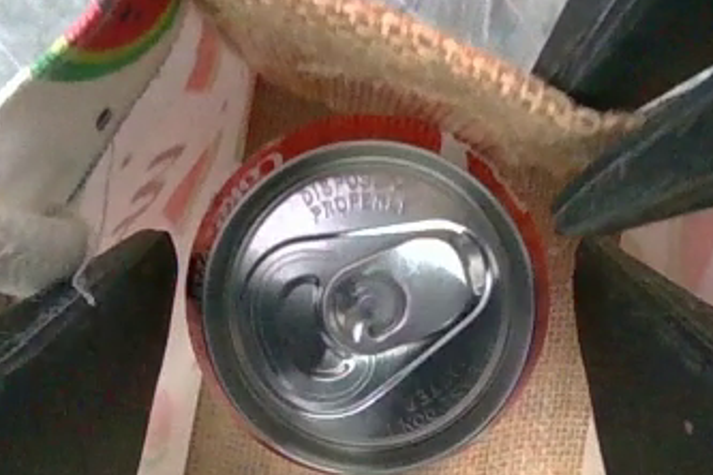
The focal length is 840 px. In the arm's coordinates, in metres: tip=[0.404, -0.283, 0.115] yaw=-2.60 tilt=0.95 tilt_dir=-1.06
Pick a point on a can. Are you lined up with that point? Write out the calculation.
Can: pixel (369, 279)
Spot straight below the gripper: (390, 261)
Gap right in the image: about -0.004 m
Gap up in the image: about -0.002 m
Image right, in the arm's axes = (cos(yaw), sin(yaw)) = (cos(-2.60), sin(-2.60)) = (-0.857, -0.516)
Image up, in the arm's axes = (-sin(yaw), cos(yaw)) = (0.516, -0.857)
Move = gap right * image right + gap up * image up = -0.004 * (-0.857, -0.516) + (-0.002) * (0.516, -0.857) = (0.002, 0.004) m
Goal = tip + move = (0.404, -0.283) + (0.002, 0.004) = (0.406, -0.279) m
Length of the move = sqrt(0.002^2 + 0.004^2) = 0.004 m
Lined up (within 0.02 m)? 0.004 < 0.02, so yes
